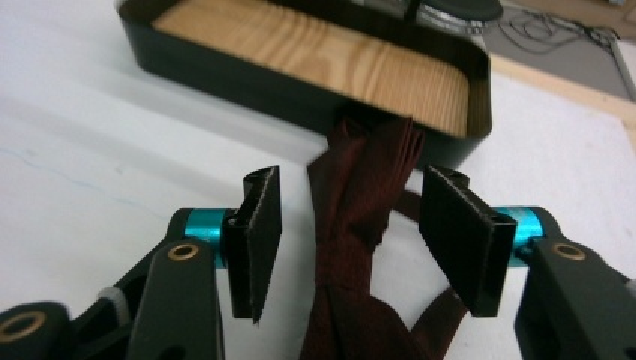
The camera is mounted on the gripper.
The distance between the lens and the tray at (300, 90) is 156 mm.
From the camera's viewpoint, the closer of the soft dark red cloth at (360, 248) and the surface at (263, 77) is the soft dark red cloth at (360, 248).
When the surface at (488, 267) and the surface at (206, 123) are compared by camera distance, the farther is the surface at (206, 123).
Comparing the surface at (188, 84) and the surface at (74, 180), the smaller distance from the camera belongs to the surface at (74, 180).
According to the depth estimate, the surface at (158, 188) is 142 mm from the camera.
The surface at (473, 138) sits 147 mm from the camera.
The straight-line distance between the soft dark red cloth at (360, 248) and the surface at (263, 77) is 95 mm.
